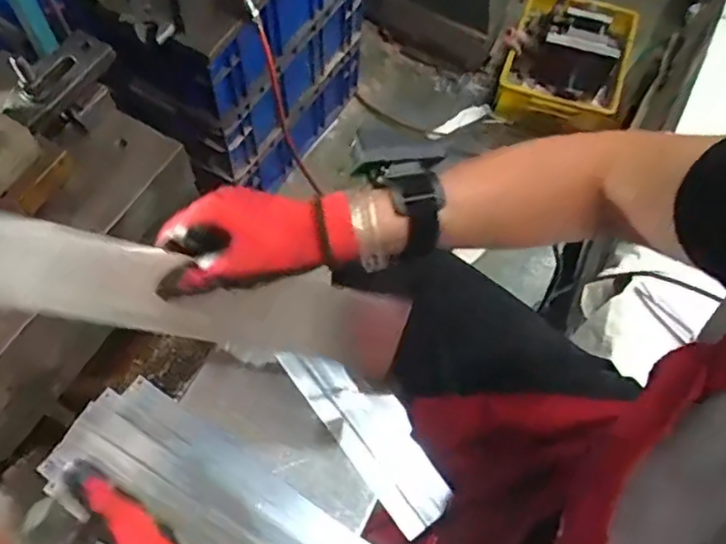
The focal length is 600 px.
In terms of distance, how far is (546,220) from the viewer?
434 mm

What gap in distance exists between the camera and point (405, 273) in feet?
1.633

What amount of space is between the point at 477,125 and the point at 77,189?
1.087 m

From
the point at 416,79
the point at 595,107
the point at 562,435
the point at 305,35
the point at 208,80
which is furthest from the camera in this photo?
the point at 416,79

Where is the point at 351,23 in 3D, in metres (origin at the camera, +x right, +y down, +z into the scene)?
(-0.025, -0.542, 1.317)

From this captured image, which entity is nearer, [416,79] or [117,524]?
[117,524]

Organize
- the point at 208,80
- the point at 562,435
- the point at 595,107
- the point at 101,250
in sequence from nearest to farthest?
the point at 101,250 → the point at 562,435 → the point at 208,80 → the point at 595,107

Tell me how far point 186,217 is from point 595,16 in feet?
4.226

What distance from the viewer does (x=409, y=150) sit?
141.1 cm

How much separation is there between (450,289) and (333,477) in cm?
23.0

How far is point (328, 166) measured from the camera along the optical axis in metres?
1.469

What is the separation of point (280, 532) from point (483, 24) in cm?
133.6

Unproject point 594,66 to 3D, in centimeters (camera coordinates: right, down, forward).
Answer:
(51.8, -46.3, 139.7)

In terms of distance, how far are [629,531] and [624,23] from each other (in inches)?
54.60

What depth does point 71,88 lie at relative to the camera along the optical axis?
0.550 metres

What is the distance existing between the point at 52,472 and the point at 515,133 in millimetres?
1211

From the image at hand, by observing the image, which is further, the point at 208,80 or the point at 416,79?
the point at 416,79

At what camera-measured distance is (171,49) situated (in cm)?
87.5

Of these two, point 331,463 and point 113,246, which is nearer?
point 113,246

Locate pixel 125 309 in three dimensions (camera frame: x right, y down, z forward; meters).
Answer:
(-0.166, 0.026, 0.412)

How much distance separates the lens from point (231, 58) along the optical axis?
935 mm

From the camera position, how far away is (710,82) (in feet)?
3.455

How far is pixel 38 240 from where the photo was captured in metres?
0.382
